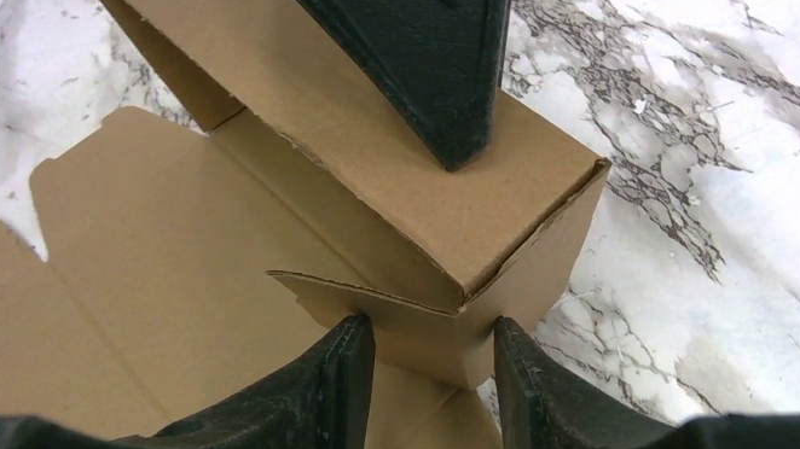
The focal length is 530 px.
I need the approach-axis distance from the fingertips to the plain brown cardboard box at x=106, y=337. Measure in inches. 1.2
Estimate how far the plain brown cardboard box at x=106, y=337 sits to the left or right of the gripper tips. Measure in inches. left 5.2
